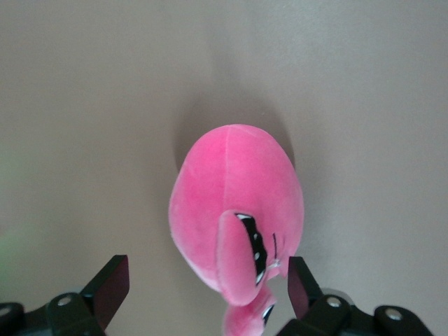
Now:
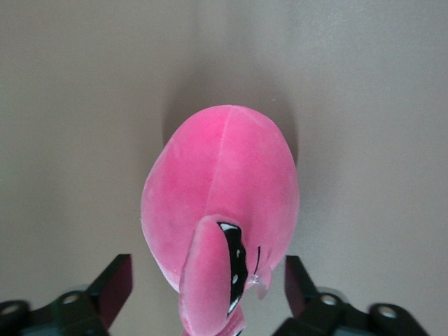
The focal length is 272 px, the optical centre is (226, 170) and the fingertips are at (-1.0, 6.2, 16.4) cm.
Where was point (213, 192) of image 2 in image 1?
[227, 196]
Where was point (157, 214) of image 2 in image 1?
[185, 223]
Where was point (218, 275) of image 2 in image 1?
[242, 251]
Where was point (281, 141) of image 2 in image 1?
[275, 146]
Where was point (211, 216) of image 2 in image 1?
[228, 210]
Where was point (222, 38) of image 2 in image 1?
[210, 72]
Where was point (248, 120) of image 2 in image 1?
[245, 134]
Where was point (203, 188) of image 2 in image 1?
[218, 194]
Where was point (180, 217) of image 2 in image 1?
[204, 220]
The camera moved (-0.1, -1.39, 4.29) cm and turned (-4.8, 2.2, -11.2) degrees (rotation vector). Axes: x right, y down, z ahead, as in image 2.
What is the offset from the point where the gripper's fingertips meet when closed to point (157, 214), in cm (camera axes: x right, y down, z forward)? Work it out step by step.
Match in image 1: (185, 223)
Lens distortion: small
Corrected for the turn = (185, 223) rotated by (4.8, -2.2, 11.2) degrees = (168, 190)
Parallax in y = 190 - 214 = -24 px
Pixels from centre = 190 - 170 = 20 px
Depth = (focal length * move down - pixels from centre * move ahead) / parallax = (272 * (-1.39) - 20 * 4.29) / (-24) = (-378.08 - 85.8) / (-24) = -463.88 / (-24) = 19.3 cm
Right of the camera = (x - centre x) * depth / focal length = (157 - 226) * 19.3 / 272 = -4.9 cm
Down from the camera = (y - centre y) * depth / focal length = (214 - 170) * 19.3 / 272 = 3.1 cm
Offset = (right, down, depth) - fingertips = (-4.9, 3.1, 19.3) - (-1.0, 6.2, 16.4) = (-3.9, -3.1, 2.9) cm
If I closed now, would that point be between the fingertips? no
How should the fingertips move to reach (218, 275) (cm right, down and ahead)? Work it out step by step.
Match in image 1: (242, 251)
Lens distortion: small
Corrected for the turn = (242, 251) rotated by (4.8, -2.2, 11.2) degrees = (218, 227)
Parallax in y = 227 - 275 = -48 px
Pixels from centre = 227 - 170 = 57 px
Depth = (focal length * move down - pixels from centre * move ahead) / parallax = (272 * (-1.39) - 57 * 4.29) / (-48) = (-378.08 - 244.53) / (-48) = -622.61 / (-48) = 13.0 cm
Right of the camera = (x - centre x) * depth / focal length = (218 - 226) * 13.0 / 272 = -0.4 cm
Down from the camera = (y - centre y) * depth / focal length = (275 - 170) * 13.0 / 272 = 5.0 cm
Offset = (right, down, depth) - fingertips = (-0.4, 5.0, 13.0) - (-1.0, 6.2, 16.4) = (0.6, -1.2, -3.4) cm
If I closed now, would that point be between the fingertips? maybe
